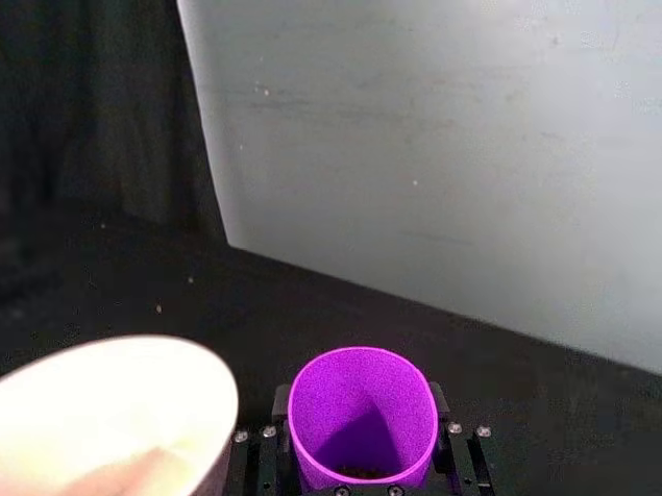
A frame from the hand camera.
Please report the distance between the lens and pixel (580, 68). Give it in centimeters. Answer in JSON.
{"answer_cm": 51.8}
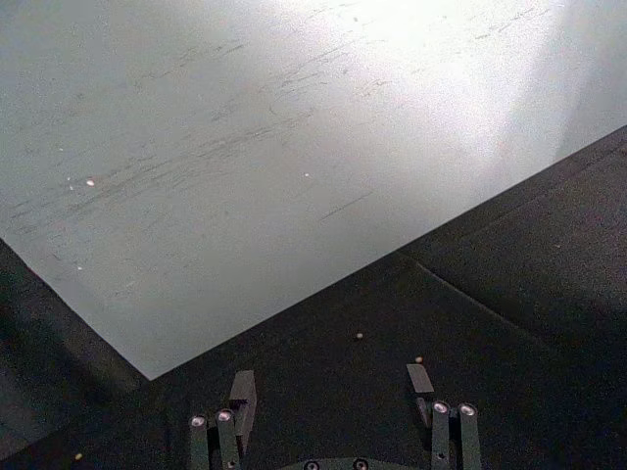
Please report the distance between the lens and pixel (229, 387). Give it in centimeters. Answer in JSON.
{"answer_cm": 35.5}
